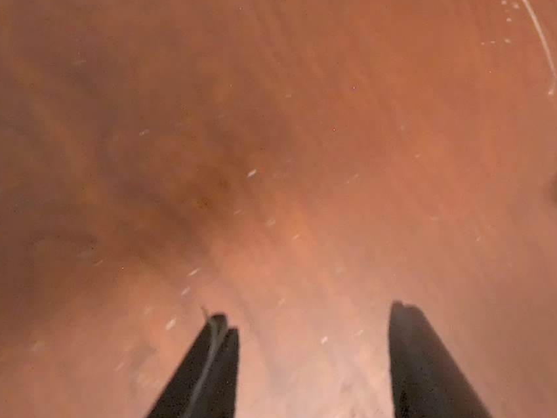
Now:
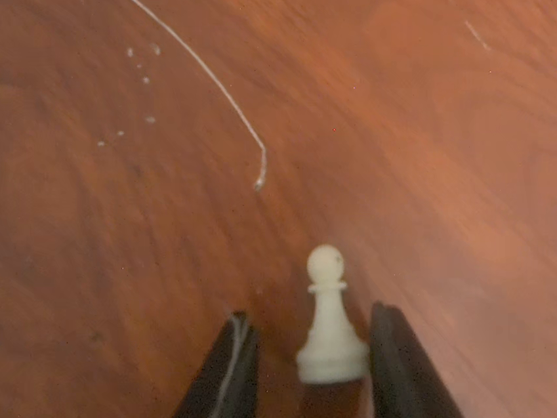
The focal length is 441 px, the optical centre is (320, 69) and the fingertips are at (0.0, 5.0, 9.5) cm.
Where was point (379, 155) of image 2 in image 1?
out of view
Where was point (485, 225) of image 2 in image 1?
out of view
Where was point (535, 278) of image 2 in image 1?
out of view
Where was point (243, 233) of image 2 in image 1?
[539, 114]
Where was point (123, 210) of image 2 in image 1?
[487, 81]
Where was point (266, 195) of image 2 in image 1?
[552, 101]
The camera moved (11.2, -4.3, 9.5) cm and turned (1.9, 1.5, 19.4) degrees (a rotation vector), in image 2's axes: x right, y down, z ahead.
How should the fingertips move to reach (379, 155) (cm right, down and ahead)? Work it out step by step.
In image 1: out of view, so can't triangulate
Depth by eye ≈ 11.2 cm
Right of the camera = (x - centre x) * depth / focal length = (379 - 320) * 11.2 / 441 = 1.5 cm
Down from the camera = (y - centre y) * depth / focal length = (155 - 69) * 11.2 / 441 = 2.2 cm
Offset = (right, down, depth) - fingertips = (1.5, 2.2, 11.2) - (0.0, 5.0, 9.5) = (1.5, -2.8, 1.7) cm
Between the fingers? no
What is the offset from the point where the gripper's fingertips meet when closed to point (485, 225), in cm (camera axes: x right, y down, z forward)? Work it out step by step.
In image 1: out of view, so can't triangulate
Depth by eye ≈ 11.2 cm
Right of the camera ≈ 4.2 cm
Down from the camera ≈ 3.7 cm
Offset = (right, down, depth) - fingertips = (4.2, 3.7, 11.2) - (0.0, 5.0, 9.5) = (4.2, -1.3, 1.7) cm
Between the fingers? no
